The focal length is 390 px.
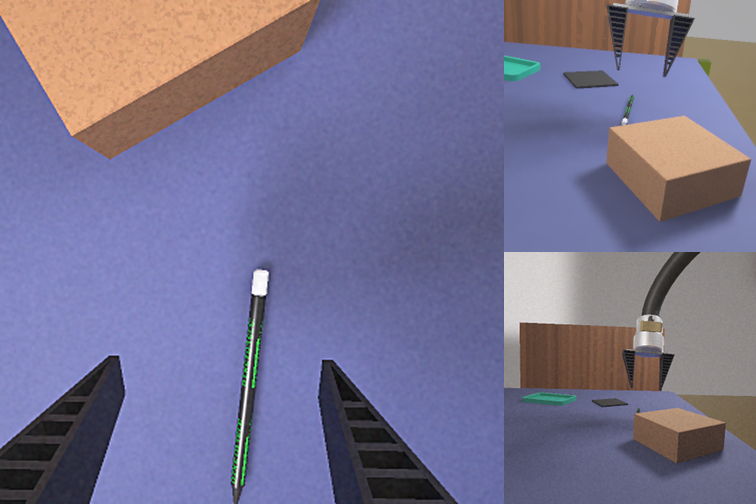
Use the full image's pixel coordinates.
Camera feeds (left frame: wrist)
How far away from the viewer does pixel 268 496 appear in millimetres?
222

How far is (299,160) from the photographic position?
21.4 cm

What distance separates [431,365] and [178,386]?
14.3 cm

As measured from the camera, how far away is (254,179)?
21.3 centimetres

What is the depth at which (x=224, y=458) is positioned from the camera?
21.9cm

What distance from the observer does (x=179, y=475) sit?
8.60 inches

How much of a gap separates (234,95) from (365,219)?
0.321 feet

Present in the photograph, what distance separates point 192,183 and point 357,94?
102 mm

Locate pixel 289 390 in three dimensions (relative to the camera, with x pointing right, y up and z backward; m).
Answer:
(0.021, -0.077, -0.219)

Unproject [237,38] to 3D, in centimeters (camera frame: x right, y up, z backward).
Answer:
(-0.6, 8.6, -15.8)

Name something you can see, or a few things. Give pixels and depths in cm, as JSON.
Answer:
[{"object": "pen", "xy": [248, 382], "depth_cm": 21.0}]

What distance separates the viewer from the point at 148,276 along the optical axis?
0.696ft

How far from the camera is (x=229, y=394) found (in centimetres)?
21.8

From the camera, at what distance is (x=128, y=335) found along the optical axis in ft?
0.699
